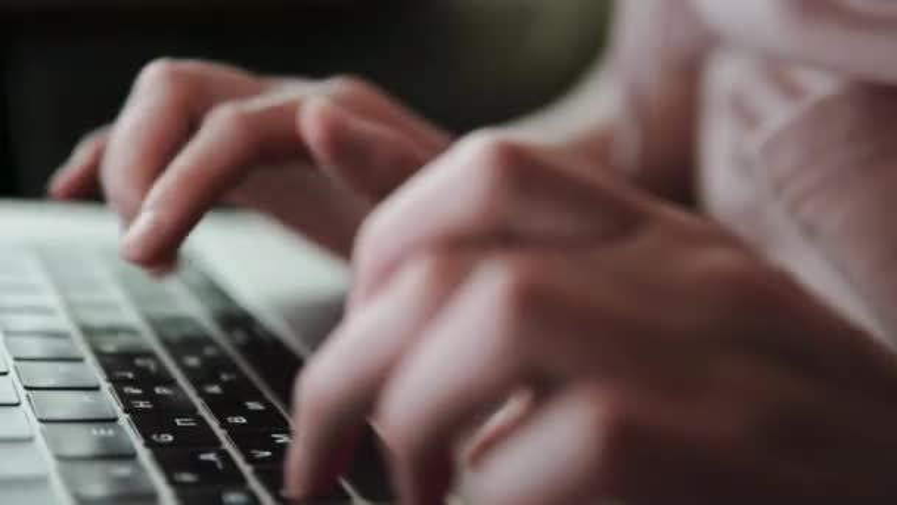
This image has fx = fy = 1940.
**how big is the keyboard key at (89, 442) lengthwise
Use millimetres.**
15 mm.

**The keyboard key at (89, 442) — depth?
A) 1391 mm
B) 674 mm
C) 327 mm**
C

